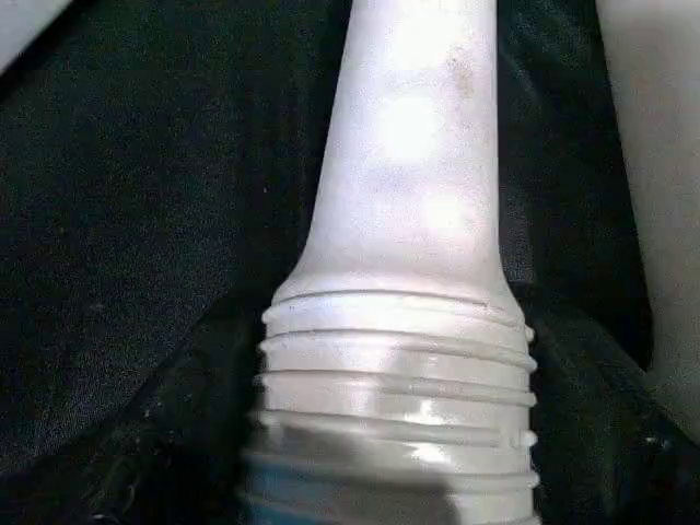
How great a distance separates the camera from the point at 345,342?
0.215ft

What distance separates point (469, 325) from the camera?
0.222ft

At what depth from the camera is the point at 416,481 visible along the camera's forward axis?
0.197 ft

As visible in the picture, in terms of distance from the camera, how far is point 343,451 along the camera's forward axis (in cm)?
6.1

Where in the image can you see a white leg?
[410,219]

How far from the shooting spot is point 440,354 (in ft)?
0.213

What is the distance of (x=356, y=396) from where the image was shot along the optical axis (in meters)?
0.062

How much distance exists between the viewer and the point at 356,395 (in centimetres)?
6.2

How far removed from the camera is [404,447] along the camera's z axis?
0.060 m
